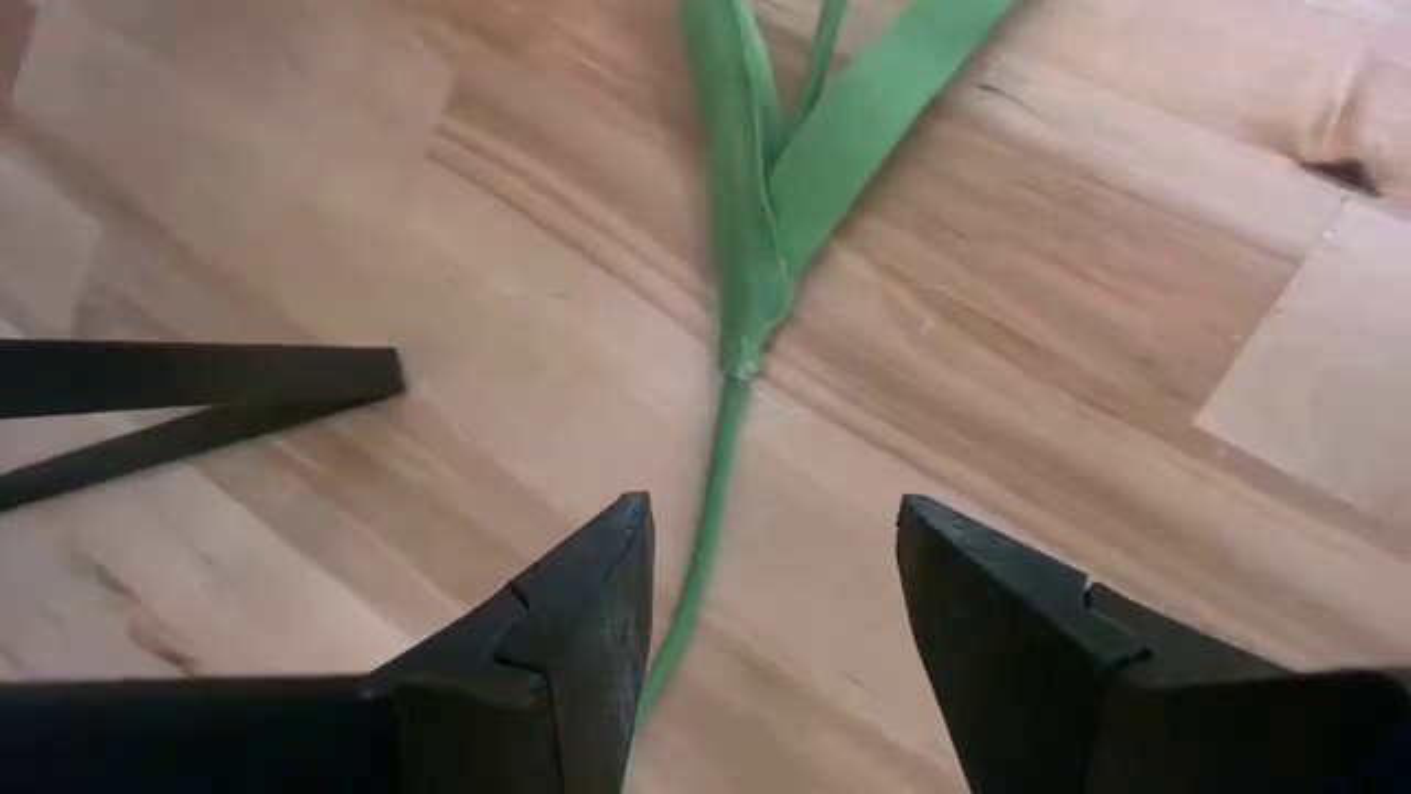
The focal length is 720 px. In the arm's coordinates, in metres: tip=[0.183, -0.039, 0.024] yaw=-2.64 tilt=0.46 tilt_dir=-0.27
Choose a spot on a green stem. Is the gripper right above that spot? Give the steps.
Green stem: at (733, 404)
Spot straight below the gripper: (834, 480)
Gap right in the image ≈ -0.021 m
Gap up in the image ≈ 0.015 m
Image right, in the arm's axes = (cos(yaw), sin(yaw)) = (cos(-2.64), sin(-2.64)) = (-0.877, -0.481)
Image up, in the arm's axes = (-sin(yaw), cos(yaw)) = (0.481, -0.877)
Move = gap right · image right + gap up · image up = -0.021 · (-0.877, -0.481) + 0.015 · (0.481, -0.877) = (0.026, -0.003) m
Target = tip + move = (0.183, -0.039) + (0.026, -0.003) = (0.209, -0.042) m
Distance to move = √(0.026² + (-0.003)²) = 0.026 m
Lined up (within 0.02 m)? 0.026 ≥ 0.02, so no
